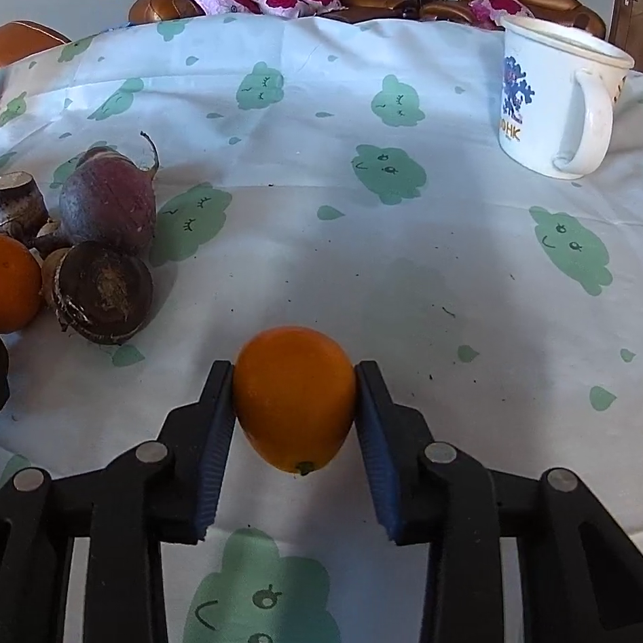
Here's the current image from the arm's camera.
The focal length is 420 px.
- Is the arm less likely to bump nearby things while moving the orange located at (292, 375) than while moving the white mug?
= yes
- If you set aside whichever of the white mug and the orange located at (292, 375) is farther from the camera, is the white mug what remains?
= no
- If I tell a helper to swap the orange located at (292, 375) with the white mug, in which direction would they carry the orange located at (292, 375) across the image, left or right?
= right
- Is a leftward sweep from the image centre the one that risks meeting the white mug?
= no
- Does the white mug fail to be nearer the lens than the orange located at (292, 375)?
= yes
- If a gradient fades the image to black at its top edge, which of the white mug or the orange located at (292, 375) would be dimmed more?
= the white mug
